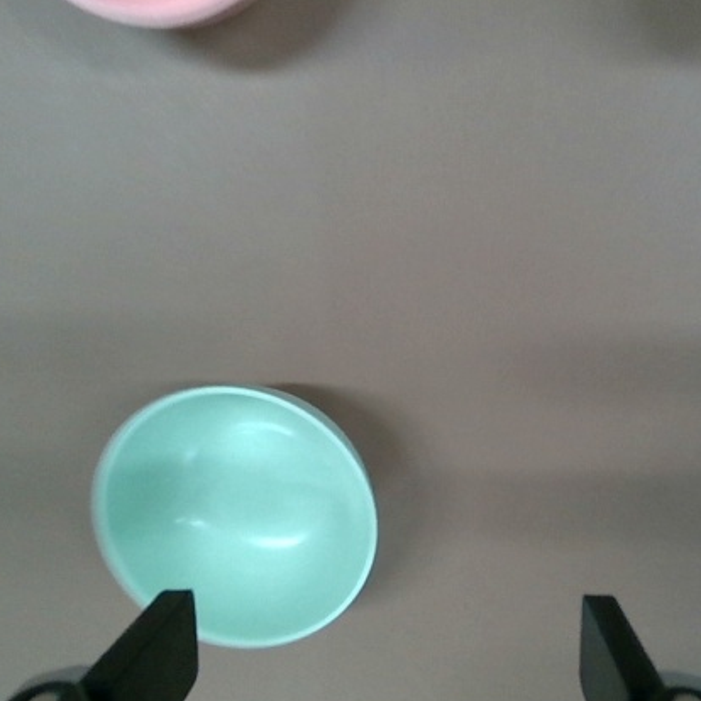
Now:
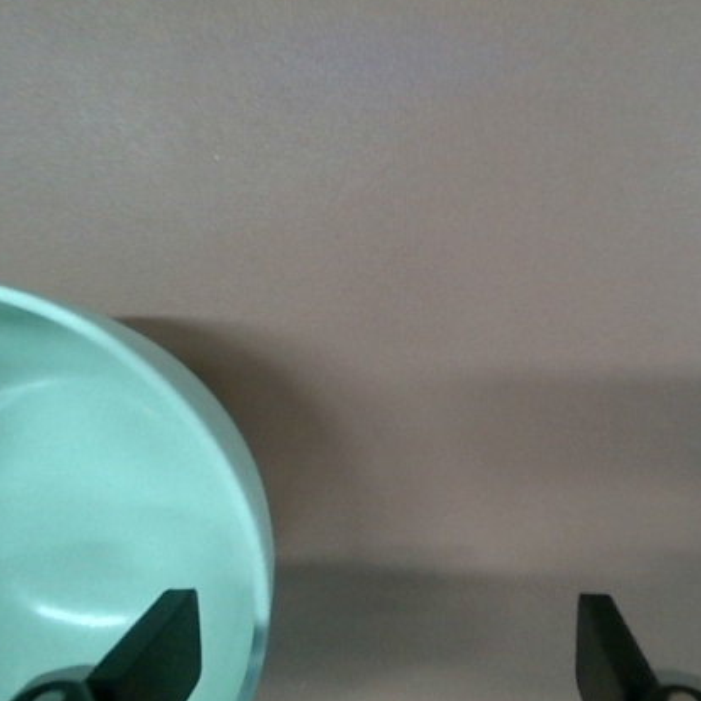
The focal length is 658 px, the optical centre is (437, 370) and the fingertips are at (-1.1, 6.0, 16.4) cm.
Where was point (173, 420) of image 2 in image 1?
[315, 439]
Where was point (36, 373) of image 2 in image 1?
[243, 417]
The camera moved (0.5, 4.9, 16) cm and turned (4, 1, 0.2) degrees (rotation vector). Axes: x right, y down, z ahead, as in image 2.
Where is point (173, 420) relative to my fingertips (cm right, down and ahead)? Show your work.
In image 1: (315, 439)
Lens distortion: small
Corrected for the turn = (315, 439) rotated by (-4, -1, -0.2) degrees = (302, 487)
Disparity in x = 302 - 173 = 129 px
Pixels from centre = 302 - 437 = -135 px
Depth = (focal length * move right - pixels from centre * move ahead) / disparity = (658 * 0.5 - (-135) * 16) / 129 = (329 - (-2160)) / 129 = 2489 / 129 = 19.3 cm
Right of the camera = (x - centre x) * depth / focal length = (173 - 437) * 19.3 / 658 = -7.7 cm
Down from the camera = (y - centre y) * depth / focal length = (420 - 370) * 19.3 / 658 = 1.5 cm
From the fingertips = (right, down, depth) - fingertips = (-7.7, 1.5, 19.3) - (-1.1, 6.0, 16.4) = (-6.6, -4.5, 2.9) cm
Between the fingers? no
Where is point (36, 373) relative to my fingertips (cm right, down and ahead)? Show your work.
In image 1: (243, 417)
Lens distortion: small
Corrected for the turn = (243, 417) rotated by (-4, -1, -0.2) degrees = (229, 465)
Disparity in x = 229 - 36 = 193 px
Pixels from centre = 229 - 437 = -208 px
Depth = (focal length * move right - pixels from centre * move ahead) / disparity = (658 * 0.5 - (-208) * 16) / 193 = (329 - (-3328)) / 193 = 3657 / 193 = 18.9 cm
Right of the camera = (x - centre x) * depth / focal length = (36 - 437) * 18.9 / 658 = -11.5 cm
Down from the camera = (y - centre y) * depth / focal length = (373 - 370) * 18.9 / 658 = 0.1 cm
From the fingertips = (right, down, depth) - fingertips = (-11.5, 0.1, 18.9) - (-1.1, 6.0, 16.4) = (-10.4, -5.9, 2.5) cm
Between the fingers? no
